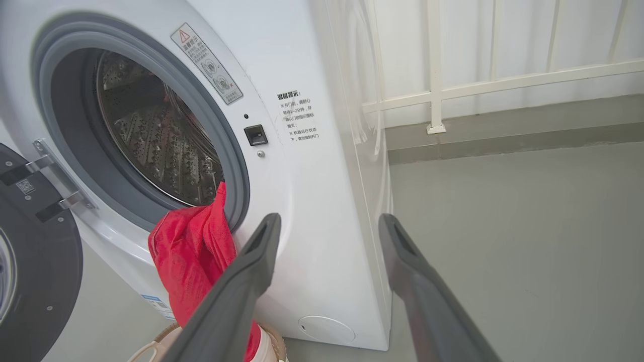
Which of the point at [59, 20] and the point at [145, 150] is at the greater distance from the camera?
Farther: the point at [145, 150]

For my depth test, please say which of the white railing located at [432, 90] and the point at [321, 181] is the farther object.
That's the white railing located at [432, 90].

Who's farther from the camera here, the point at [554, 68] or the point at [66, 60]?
the point at [554, 68]

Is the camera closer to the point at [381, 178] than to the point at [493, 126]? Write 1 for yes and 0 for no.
1

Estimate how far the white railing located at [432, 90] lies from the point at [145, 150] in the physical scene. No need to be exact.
It comes to 906 mm.

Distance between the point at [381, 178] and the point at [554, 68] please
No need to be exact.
Straight line: 819 mm.

